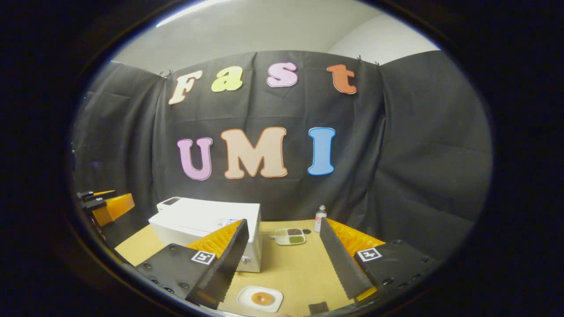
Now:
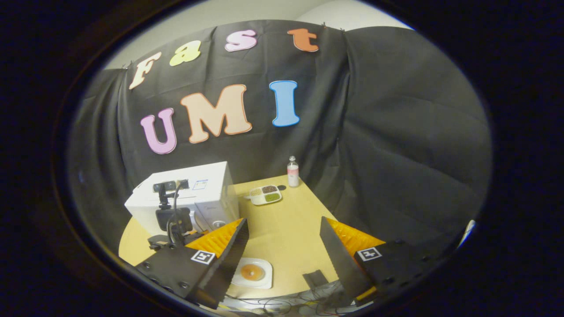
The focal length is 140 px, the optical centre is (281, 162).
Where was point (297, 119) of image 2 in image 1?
[331, 168]
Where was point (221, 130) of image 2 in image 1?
[257, 171]
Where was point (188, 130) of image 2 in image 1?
[224, 164]
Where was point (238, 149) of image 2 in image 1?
[272, 192]
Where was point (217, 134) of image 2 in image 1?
[252, 174]
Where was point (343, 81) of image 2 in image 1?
[379, 127]
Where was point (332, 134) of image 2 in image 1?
[363, 183]
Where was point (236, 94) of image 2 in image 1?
[276, 138]
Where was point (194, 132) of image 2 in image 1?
[230, 168]
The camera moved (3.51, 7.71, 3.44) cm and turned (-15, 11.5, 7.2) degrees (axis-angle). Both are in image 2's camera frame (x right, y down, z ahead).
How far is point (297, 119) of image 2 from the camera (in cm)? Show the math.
Match in image 1: (331, 168)
Lens distortion: too large to triangulate
Depth ≈ 76.7 cm
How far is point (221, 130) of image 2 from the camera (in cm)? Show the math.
Match in image 1: (257, 171)
Lens distortion: too large to triangulate
Depth ≈ 68.1 cm
